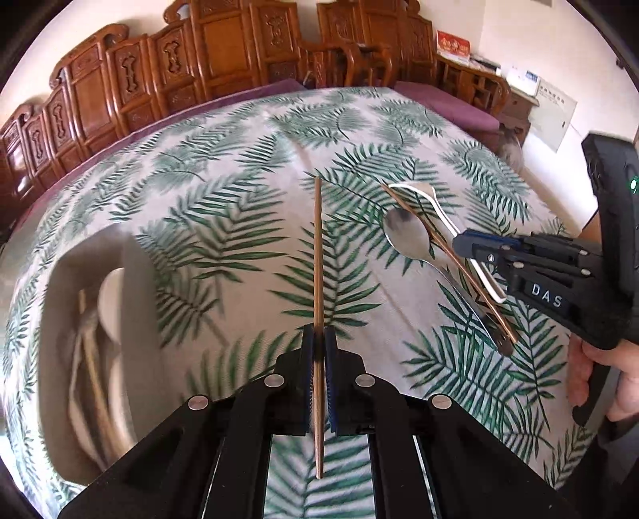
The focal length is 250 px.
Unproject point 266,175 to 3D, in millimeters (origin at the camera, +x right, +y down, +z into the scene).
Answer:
(-61, -112, 266)

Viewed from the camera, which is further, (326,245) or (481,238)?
(326,245)

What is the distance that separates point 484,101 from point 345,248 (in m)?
1.293

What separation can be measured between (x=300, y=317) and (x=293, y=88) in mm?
1017

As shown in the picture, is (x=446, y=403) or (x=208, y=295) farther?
(x=208, y=295)

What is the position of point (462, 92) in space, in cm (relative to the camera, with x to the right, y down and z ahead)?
(75.3, -94.1, 86.4)

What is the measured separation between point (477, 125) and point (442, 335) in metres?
1.006

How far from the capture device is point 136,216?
0.241 m

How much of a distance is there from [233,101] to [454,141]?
2.778 feet

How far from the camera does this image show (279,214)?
22.9cm

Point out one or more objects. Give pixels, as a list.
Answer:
- fork (423, 192)
- grey organiser tray (64, 304)
- brown chopstick (318, 260)

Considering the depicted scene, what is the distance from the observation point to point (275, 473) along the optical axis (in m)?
0.112

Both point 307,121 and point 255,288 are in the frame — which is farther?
point 307,121

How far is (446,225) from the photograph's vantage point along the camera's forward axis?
0.218m

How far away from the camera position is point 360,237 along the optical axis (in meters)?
0.212

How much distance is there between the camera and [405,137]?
0.328 meters

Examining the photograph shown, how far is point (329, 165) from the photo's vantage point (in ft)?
0.904

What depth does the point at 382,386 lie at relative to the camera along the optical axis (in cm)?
7.5
